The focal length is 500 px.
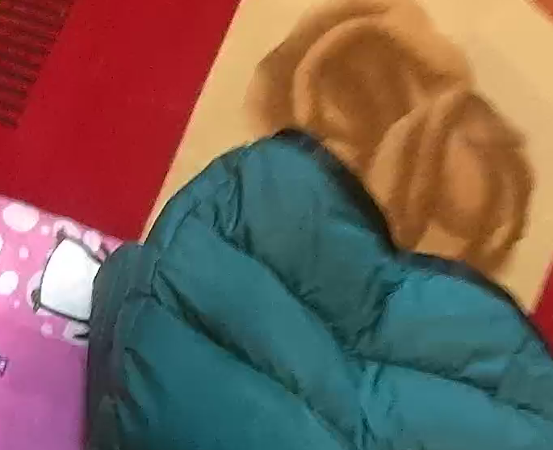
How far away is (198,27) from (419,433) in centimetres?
22.1

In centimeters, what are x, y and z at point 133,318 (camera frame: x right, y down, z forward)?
(-3.8, 2.5, 12.7)

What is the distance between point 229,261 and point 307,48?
165 mm

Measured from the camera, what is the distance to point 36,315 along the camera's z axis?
0.193 m

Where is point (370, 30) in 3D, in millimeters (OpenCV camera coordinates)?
(57, -113, 269)

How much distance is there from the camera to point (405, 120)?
28.0 cm

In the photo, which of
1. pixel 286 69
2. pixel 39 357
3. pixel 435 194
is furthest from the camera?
pixel 435 194

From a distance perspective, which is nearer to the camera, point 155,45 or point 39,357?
point 39,357

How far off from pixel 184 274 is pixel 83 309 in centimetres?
9.5

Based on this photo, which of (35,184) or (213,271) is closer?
(213,271)

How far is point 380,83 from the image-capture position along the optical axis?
0.274 meters

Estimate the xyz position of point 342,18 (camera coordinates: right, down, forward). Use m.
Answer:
(0.041, -0.118, 0.266)

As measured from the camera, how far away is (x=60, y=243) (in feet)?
0.725

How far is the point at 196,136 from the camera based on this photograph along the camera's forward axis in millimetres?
257

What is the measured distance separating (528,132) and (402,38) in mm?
105

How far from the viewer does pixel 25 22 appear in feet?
0.761

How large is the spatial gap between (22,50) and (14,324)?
0.149 meters

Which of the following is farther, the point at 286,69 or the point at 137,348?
the point at 286,69

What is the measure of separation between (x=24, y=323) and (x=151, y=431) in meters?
0.113

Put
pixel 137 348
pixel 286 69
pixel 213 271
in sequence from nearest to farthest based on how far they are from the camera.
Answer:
pixel 137 348, pixel 213 271, pixel 286 69

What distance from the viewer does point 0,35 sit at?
22.8cm

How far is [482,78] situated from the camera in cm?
28.6

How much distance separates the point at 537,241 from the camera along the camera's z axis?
1.034 ft
